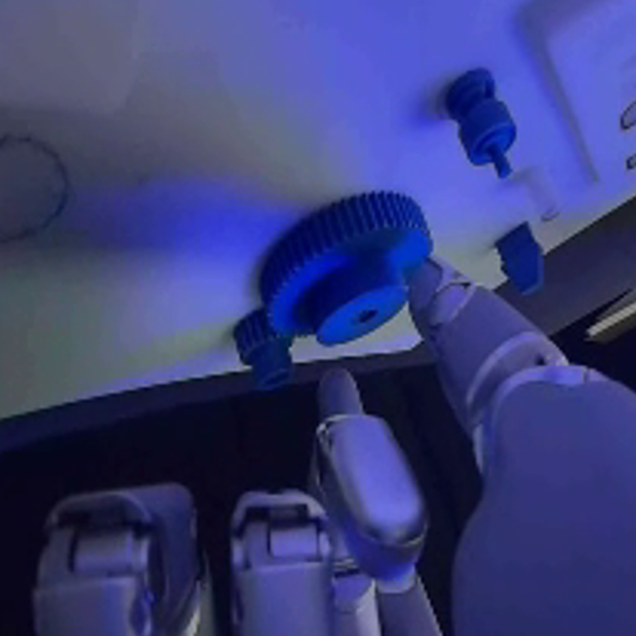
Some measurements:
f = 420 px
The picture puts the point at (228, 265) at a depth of 13.0cm.
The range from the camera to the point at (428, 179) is 13.1cm.
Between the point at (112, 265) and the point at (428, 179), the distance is 9.3cm.
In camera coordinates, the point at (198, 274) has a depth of 12.7cm.
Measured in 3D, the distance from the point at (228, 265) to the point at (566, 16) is 10.4cm.
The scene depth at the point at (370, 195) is 12.7cm.
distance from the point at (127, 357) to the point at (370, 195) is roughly 9.1cm
